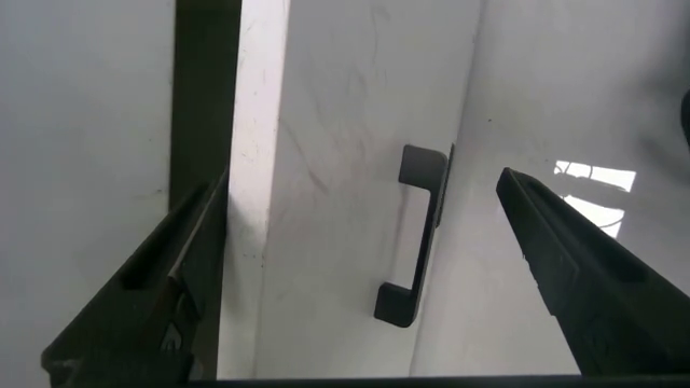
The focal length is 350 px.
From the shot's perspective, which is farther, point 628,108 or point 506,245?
point 506,245

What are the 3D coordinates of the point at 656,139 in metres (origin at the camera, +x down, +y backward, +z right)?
(-0.080, -0.473, 0.424)

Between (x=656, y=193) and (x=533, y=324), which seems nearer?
(x=656, y=193)

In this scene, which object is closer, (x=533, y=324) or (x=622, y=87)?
(x=622, y=87)

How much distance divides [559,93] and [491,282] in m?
0.32

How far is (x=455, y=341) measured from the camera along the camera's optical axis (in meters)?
0.64

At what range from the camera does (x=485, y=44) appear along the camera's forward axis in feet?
1.86

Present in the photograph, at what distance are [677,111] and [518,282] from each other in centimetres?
31.8

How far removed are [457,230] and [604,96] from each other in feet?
0.95

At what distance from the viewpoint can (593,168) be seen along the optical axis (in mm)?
511

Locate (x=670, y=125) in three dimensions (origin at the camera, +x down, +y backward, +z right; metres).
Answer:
(-0.097, -0.465, 0.435)

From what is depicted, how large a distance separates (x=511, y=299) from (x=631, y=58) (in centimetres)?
39.0

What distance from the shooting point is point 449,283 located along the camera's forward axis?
0.64m

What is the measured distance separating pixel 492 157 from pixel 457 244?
158 mm

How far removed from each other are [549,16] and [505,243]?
1.150 feet

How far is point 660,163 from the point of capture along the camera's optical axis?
18.66 inches

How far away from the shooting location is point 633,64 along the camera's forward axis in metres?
0.48

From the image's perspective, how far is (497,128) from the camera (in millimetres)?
569

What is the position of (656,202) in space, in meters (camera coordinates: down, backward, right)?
(0.005, -0.480, 0.430)

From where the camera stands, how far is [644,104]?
18.73 inches

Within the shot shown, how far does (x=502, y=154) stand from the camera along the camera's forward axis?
56.9 centimetres
